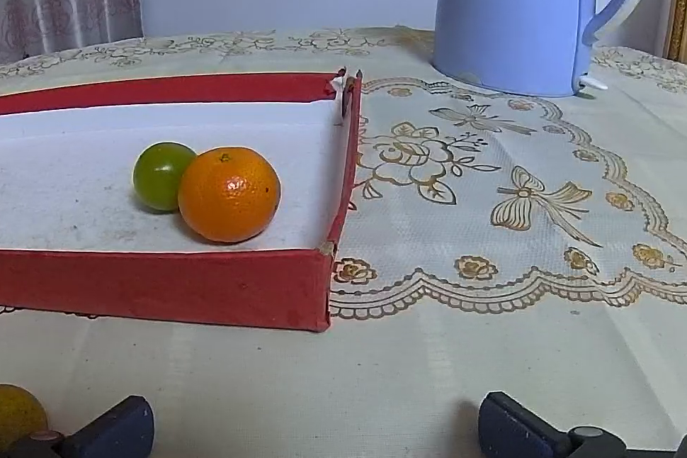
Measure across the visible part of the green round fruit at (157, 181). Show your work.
Actual span ≈ 3.3 cm
Opposite edges: (147, 208), (172, 142)
Apparent span = √((172 − 147)² + (208 − 142)²) = 71 px
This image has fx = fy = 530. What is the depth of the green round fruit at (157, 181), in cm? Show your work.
Distance = focal length × actual span / apparent span = 530 × 3.3 / 71 = 24.6 cm
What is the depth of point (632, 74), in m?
0.512
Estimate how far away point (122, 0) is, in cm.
116.9
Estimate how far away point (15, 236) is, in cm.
23.6
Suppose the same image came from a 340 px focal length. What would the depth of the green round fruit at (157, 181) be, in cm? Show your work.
Distance = focal length × actual span / apparent span = 340 × 3.3 / 71 = 15.8 cm
